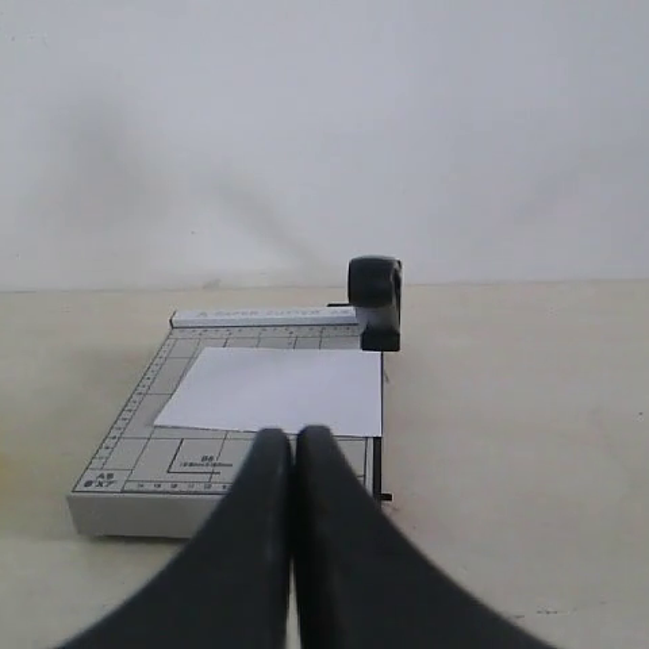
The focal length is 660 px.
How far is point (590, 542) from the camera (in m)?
0.370
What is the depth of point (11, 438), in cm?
50.5
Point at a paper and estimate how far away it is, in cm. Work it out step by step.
Pixel: (235, 388)
Opposite edges: (176, 390), (381, 393)
Span in pixels = √((381 − 176)² + (393 − 390)²) = 205 px
True span ≈ 14.4 cm
Depth = focal length × true span / span in pixels = 660 × 14.4 / 205 = 46.4 cm
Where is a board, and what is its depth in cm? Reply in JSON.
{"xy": [152, 480], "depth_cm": 39.1}
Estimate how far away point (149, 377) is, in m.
0.494
